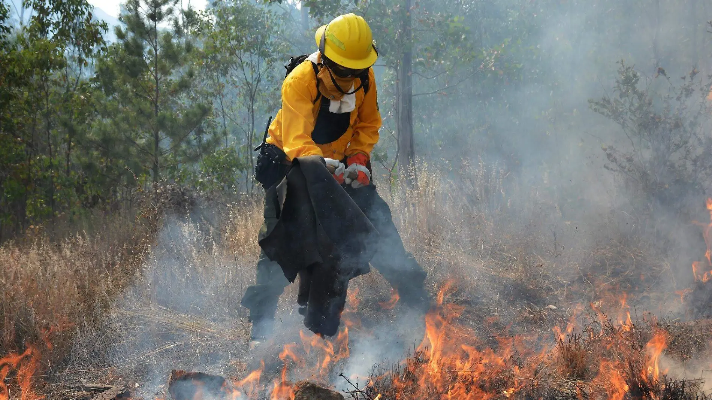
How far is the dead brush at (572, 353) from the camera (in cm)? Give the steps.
Edges: (573, 333), (573, 378)
Actual size across the view ≈ 28.1 cm
Apparent size = 378 − 333 = 45 px
Focal length ≈ 500 px
Depth = focal length × actual size / apparent size = 500 × 28.1 / 45 = 312.2 cm
